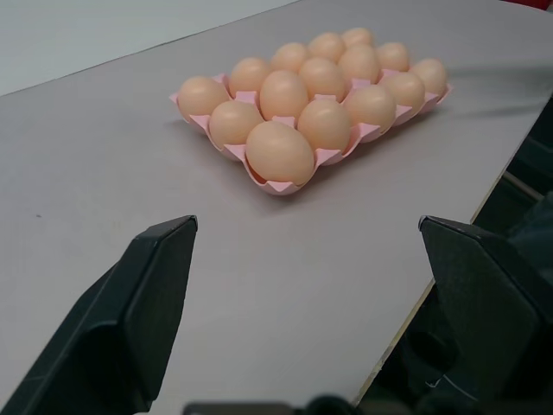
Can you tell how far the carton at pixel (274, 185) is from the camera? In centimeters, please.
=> Looks like 21.8 centimeters.
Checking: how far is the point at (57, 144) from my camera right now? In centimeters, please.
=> The point at (57, 144) sits about 26.0 centimeters away.
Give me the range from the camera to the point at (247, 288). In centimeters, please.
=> Close to 19.3 centimeters.
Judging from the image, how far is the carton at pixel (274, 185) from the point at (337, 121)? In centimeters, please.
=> They're about 6.4 centimeters apart.
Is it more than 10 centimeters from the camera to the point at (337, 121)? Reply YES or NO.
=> YES.
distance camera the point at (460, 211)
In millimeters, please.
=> Roughly 247 millimeters.
